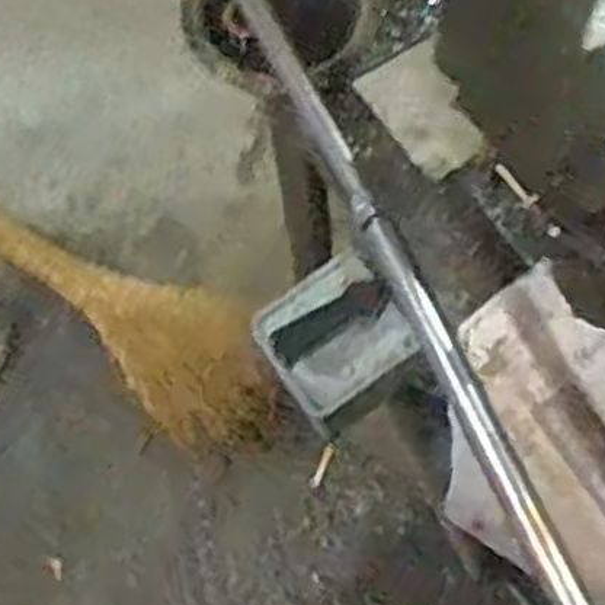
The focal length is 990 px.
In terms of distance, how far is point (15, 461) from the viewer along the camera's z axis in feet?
4.596

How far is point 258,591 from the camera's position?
52.88 inches

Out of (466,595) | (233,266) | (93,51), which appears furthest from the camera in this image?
(93,51)

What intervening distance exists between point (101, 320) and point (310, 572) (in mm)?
444

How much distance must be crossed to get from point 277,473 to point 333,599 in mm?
171

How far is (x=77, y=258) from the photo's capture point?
1.479 metres

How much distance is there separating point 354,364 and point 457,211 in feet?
0.421

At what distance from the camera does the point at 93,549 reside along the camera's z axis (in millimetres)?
1349

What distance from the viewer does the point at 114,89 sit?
5.216 feet

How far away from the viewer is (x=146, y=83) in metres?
1.569

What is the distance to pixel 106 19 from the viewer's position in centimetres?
159.7

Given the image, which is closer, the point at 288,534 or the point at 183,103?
the point at 288,534

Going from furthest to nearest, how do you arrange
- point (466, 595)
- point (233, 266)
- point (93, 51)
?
point (93, 51)
point (233, 266)
point (466, 595)

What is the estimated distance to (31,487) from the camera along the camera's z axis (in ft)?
4.543

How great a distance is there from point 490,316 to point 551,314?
39mm

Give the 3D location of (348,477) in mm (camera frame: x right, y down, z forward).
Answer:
(62, 227, 1351)

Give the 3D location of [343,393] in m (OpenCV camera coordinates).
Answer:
(0.029, 0.061, 0.701)

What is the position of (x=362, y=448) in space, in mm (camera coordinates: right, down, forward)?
(81, 189, 1345)

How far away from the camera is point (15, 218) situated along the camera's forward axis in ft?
4.964

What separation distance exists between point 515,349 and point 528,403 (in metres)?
0.034

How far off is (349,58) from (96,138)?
947 millimetres

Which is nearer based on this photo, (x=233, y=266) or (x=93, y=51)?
(x=233, y=266)

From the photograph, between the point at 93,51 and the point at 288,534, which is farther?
the point at 93,51
